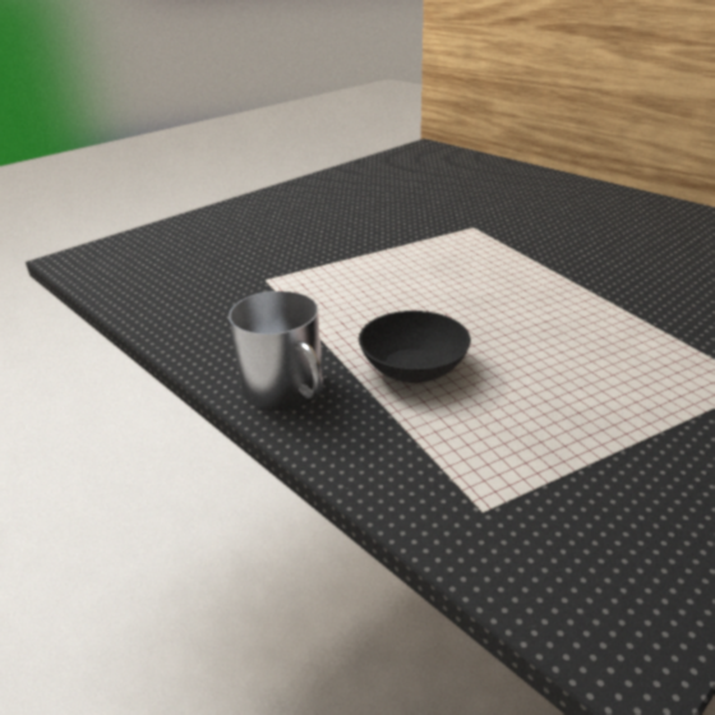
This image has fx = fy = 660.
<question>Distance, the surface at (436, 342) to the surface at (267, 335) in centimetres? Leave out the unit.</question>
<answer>23</answer>
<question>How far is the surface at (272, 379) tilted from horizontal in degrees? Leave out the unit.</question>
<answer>89</answer>
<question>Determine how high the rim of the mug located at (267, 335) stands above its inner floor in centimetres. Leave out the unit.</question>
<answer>9</answer>
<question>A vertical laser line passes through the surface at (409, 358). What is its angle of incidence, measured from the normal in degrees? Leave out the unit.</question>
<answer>1</answer>
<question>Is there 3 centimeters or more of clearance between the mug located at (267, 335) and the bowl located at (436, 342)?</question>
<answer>yes</answer>
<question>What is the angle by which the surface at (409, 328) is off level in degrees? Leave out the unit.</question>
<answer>56</answer>
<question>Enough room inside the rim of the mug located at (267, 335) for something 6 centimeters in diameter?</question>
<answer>yes</answer>
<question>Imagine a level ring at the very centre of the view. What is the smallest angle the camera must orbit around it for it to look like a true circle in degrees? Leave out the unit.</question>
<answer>57</answer>
